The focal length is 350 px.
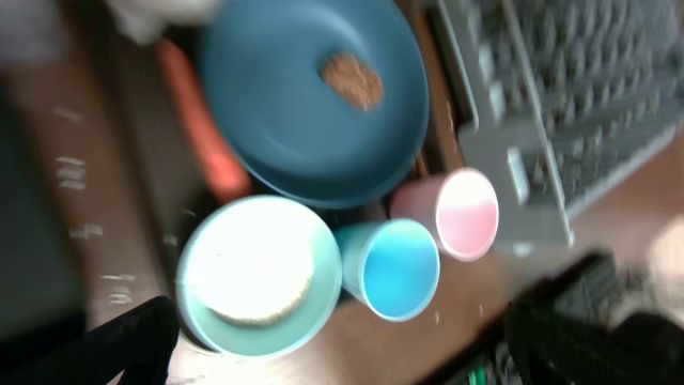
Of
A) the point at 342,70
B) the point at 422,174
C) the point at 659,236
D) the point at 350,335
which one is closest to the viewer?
the point at 342,70

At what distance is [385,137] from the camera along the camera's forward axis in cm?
35.0

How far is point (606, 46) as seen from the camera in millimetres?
480

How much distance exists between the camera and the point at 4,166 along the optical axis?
8.95 inches

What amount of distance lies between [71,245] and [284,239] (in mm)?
151

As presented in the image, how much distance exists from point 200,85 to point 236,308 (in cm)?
18.2

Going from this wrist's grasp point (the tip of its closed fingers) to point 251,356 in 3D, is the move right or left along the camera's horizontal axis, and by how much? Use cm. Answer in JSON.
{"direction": "left", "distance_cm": 6.8}

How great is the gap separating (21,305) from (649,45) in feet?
2.724

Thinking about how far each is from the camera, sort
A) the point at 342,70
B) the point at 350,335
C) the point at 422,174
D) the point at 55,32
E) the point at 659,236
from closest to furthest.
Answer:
the point at 55,32 < the point at 342,70 < the point at 350,335 < the point at 422,174 < the point at 659,236

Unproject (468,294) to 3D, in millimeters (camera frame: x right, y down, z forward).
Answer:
(152, 124, 423)

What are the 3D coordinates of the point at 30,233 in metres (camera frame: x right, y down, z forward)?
(-0.212, 0.027, 0.232)

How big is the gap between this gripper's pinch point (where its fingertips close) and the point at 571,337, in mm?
54

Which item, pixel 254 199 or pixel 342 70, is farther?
pixel 342 70

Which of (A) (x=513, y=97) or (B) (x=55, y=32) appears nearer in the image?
(B) (x=55, y=32)

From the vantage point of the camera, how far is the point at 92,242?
249 millimetres

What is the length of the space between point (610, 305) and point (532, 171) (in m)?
0.327

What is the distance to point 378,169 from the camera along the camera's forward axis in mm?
333

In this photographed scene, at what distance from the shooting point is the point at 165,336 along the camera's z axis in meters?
0.088

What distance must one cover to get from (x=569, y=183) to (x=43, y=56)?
0.545 meters

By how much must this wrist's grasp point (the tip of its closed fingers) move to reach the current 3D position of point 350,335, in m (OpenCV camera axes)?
(0.007, 0.108, 0.250)

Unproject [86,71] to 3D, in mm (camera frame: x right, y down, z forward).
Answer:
(-188, -89, 249)

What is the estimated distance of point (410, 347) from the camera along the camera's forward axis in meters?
0.380

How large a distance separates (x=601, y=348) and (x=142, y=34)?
325 mm

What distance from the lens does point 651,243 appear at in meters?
0.650

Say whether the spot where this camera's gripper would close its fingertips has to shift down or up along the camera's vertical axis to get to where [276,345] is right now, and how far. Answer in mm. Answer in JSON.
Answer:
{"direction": "down", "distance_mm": 86}

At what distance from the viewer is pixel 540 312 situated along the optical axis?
0.083 meters

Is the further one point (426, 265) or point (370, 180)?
point (370, 180)
